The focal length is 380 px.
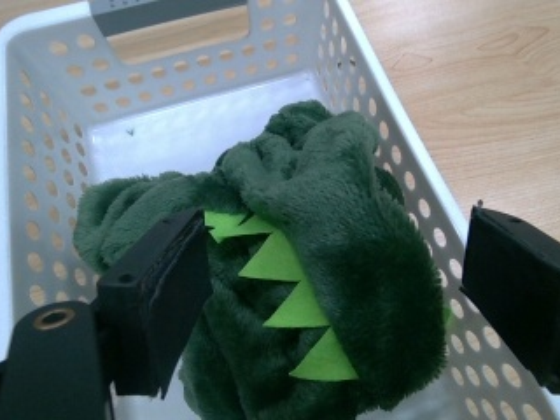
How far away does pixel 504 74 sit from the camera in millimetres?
262

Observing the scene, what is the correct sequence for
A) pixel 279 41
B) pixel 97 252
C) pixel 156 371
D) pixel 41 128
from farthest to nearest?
pixel 279 41 > pixel 41 128 > pixel 97 252 > pixel 156 371

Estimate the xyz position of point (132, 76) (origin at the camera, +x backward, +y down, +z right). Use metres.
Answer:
(-0.229, -0.079, -0.087)

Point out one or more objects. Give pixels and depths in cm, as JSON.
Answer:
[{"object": "dark green plush toy", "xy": [338, 254], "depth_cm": 9.9}, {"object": "white perforated basket", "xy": [32, 175], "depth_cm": 17.5}]

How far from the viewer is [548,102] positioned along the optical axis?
25.1cm

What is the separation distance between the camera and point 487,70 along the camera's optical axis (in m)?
0.263

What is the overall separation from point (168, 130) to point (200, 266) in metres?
0.176

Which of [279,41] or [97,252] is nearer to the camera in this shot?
[97,252]

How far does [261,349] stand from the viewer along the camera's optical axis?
0.126 meters

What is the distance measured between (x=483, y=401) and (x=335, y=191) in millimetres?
125

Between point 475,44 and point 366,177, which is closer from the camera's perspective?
point 366,177

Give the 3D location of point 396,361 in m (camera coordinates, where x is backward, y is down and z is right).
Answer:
(-0.098, 0.040, 0.031)

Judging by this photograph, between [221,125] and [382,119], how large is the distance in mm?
114

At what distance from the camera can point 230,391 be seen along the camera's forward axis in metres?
0.140

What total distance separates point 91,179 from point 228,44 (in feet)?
0.376

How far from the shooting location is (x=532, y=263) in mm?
73

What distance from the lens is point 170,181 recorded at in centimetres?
15.5

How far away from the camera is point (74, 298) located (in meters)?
0.174
